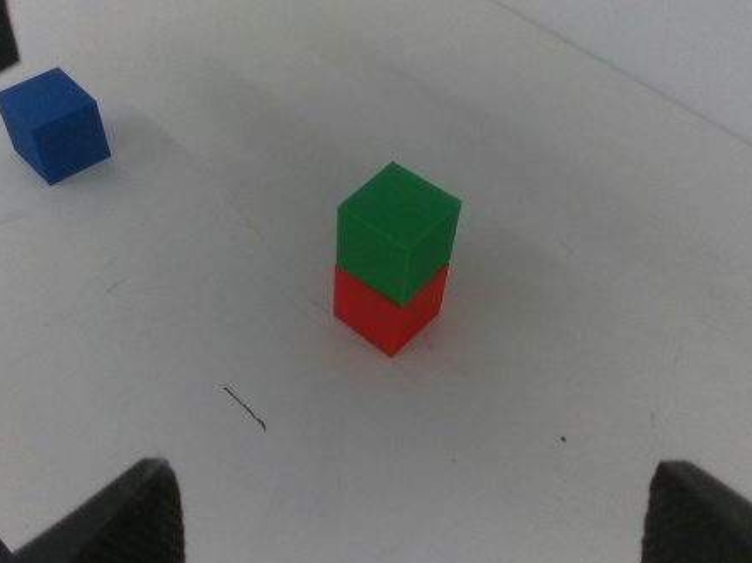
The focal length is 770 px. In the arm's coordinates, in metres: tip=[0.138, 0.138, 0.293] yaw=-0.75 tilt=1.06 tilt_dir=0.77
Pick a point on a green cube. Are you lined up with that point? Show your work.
Green cube: at (400, 213)
Going straight down, the gripper lands: below the image
Error right in the image ≈ 0.020 m
Error up in the image ≈ 0.253 m
Image right, in the arm's axes = (cos(yaw), sin(yaw)) = (cos(-0.75), sin(-0.75)) = (0.732, -0.682)
Image up, in the arm's axes = (-sin(yaw), cos(yaw)) = (0.682, 0.732)
Move = error right × image right + error up × image up = 0.020 × (0.732, -0.682) + 0.253 × (0.682, 0.732) = (0.187, 0.172) m
Goal = tip + move = (0.138, 0.138) + (0.187, 0.172) = (0.325, 0.310) m
Length of the move = √(0.187² + 0.172²) = 0.254 m
Lined up (within 0.02 m)? 0.254 ≥ 0.02, so no
